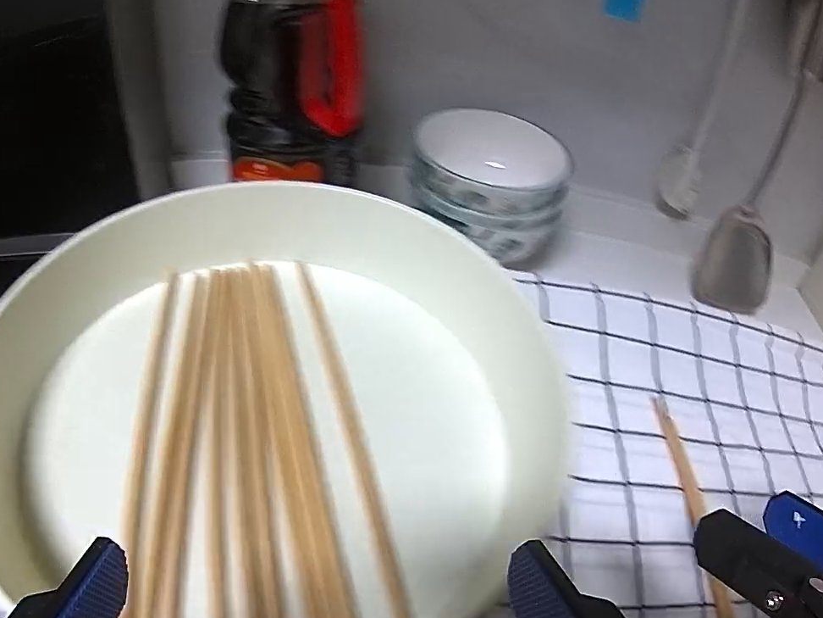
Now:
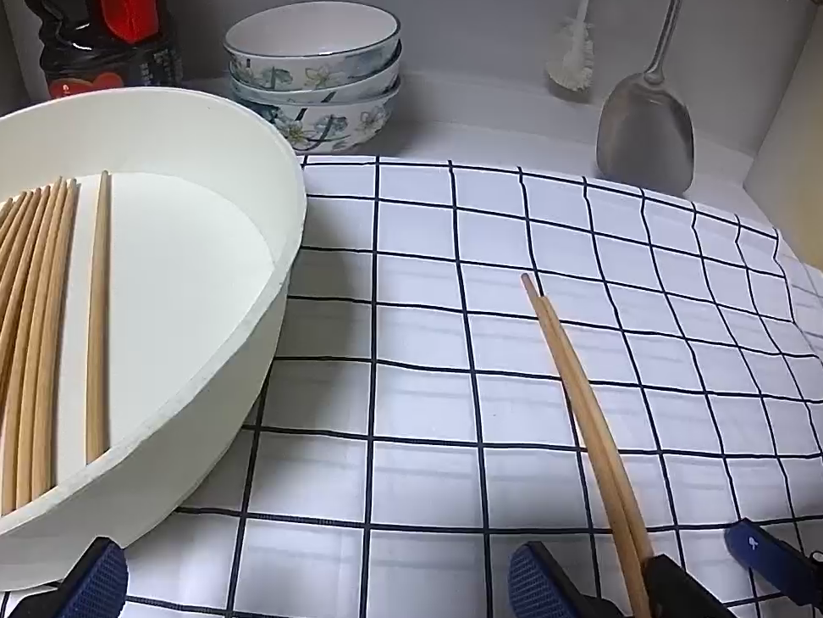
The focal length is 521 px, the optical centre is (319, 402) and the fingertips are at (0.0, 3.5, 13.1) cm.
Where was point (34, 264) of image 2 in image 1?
[260, 345]
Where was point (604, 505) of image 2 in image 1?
[710, 586]
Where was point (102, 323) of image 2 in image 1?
[352, 418]
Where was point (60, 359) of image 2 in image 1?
[317, 443]
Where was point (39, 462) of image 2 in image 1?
[324, 545]
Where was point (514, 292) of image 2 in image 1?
[649, 413]
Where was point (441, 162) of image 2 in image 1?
[589, 286]
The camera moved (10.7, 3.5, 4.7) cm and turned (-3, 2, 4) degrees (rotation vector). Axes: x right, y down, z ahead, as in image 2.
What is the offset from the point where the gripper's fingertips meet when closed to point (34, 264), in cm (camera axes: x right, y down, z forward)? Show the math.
In image 1: (260, 345)
Lens distortion: too large to triangulate
Depth ≈ 24.0 cm
Right of the camera ≈ -15.1 cm
Down from the camera ≈ -7.3 cm
Offset = (right, down, depth) - fingertips = (-15.1, -7.3, 24.0) - (0.0, 3.5, 13.1) = (-15.1, -10.8, 10.9) cm
If I closed now, would that point be between the fingertips? no
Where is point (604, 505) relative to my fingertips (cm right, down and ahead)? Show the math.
In image 1: (710, 586)
Lens distortion: too large to triangulate
Depth ≈ 19.6 cm
Right of the camera ≈ 12.2 cm
Down from the camera ≈ 4.4 cm
Offset = (right, down, depth) - fingertips = (12.2, 4.4, 19.6) - (0.0, 3.5, 13.1) = (12.2, 0.9, 6.5) cm
If I closed now, would that point be between the fingertips? no
